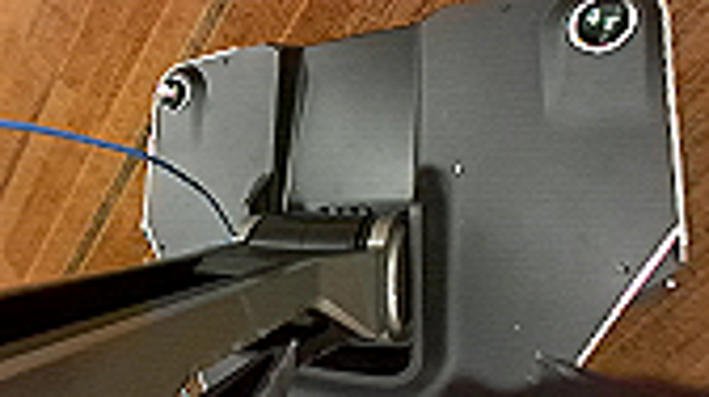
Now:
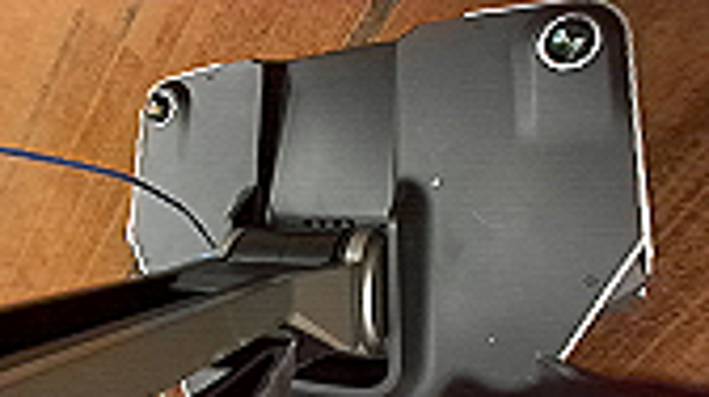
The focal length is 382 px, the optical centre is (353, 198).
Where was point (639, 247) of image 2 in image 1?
[672, 236]
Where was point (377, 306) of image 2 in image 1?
[401, 293]
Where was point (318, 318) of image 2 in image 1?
[346, 305]
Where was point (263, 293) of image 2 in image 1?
[294, 278]
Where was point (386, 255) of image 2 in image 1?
[407, 243]
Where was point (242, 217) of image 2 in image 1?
[259, 204]
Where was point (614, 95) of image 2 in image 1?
[648, 78]
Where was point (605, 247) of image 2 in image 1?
[636, 235]
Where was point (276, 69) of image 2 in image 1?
[292, 54]
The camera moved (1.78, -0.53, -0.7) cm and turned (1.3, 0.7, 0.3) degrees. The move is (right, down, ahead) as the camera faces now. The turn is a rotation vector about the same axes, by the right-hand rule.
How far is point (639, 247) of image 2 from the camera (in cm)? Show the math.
Same point in image 1: (672, 236)
Lens distortion: small
Without the rotation = (672, 236) rotated by (-1.3, -0.7, -0.3) degrees = (665, 243)
Disparity in x = 665 - 639 = 26 px
Pixels from centre = 665 - 353 = 312 px
Depth = (focal length * move right - pixels from centre * move ahead) / disparity = (382 * 1.78 - 312 * (-0.7)) / 26 = (679.96 - (-218.4)) / 26 = 898.36 / 26 = 34.6 cm
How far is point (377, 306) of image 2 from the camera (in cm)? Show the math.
Same point in image 1: (401, 293)
Lens distortion: small
Without the rotation = (401, 293) rotated by (-1.3, -0.7, -0.3) degrees = (397, 302)
Disparity in x = 397 - 377 = 20 px
Pixels from centre = 397 - 353 = 44 px
Depth = (focal length * move right - pixels from centre * move ahead) / disparity = (382 * 1.78 - 44 * (-0.7)) / 20 = (679.96 - (-30.8)) / 20 = 710.76 / 20 = 35.5 cm
